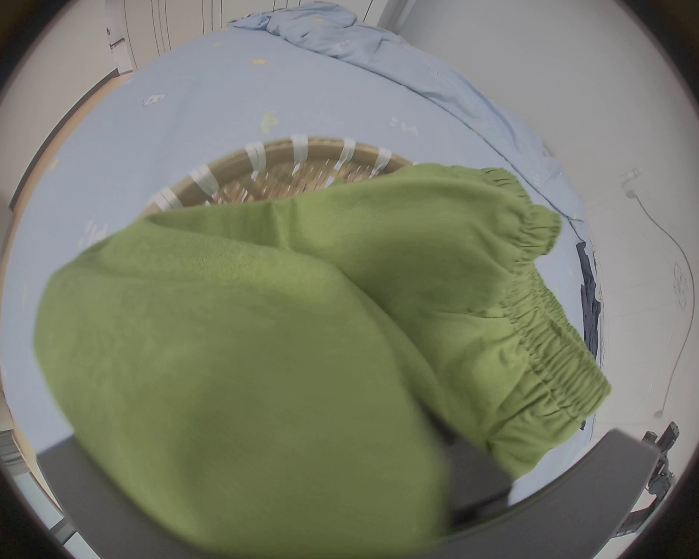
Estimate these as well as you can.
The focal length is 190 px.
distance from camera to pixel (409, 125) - 252 millimeters
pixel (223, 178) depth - 83 millimeters
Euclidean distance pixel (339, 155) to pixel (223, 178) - 68 millimeters
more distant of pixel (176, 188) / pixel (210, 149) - pixel (210, 149)
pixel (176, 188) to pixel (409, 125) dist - 328 millimeters
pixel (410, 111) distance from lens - 270 millimeters
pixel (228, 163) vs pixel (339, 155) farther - pixel (339, 155)
